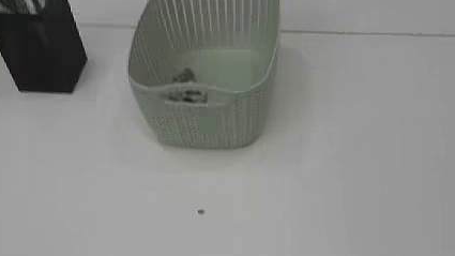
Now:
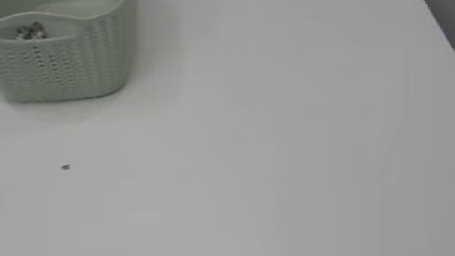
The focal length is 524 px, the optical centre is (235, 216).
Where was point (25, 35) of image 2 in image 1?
[184, 97]
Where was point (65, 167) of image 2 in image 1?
[199, 211]
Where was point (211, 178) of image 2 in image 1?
[322, 242]
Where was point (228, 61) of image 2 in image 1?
[353, 126]
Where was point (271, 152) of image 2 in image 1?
[380, 225]
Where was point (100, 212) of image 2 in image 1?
out of view
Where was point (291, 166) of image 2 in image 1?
[397, 242]
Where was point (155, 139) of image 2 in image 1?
[277, 196]
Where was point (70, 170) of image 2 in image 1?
[202, 215]
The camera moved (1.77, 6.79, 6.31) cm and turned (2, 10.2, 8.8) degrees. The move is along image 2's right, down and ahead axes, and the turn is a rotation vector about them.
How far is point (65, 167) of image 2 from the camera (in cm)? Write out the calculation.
In image 1: (199, 211)
Lens distortion: small
Corrected for the turn = (199, 211) rotated by (-2, -10.2, -8.8) degrees = (104, 242)
Parallax in y = 242 − 167 = 75 px
Pixels from centre = 242 − 216 = 26 px
Depth = (focal length × move down − pixels from centre × move ahead) ÷ parallax = (524 × 6.79 − 26 × 6.31) ÷ 75 = (3557.96 − 164.06) ÷ 75 = 3393.9 ÷ 75 = 45.3 cm
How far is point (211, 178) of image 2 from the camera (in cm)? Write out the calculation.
In image 1: (322, 242)
Lens distortion: small
Corrected for the turn = (322, 242) rotated by (-2, -10.2, -8.8) degrees = (233, 253)
Parallax in y = 253 − 178 = 75 px
Pixels from centre = 253 − 216 = 37 px
Depth = (focal length × move down − pixels from centre × move ahead) ÷ parallax = (524 × 6.79 − 37 × 6.31) ÷ 75 = (3557.96 − 233.47) ÷ 75 = 3324.49 ÷ 75 = 44.3 cm
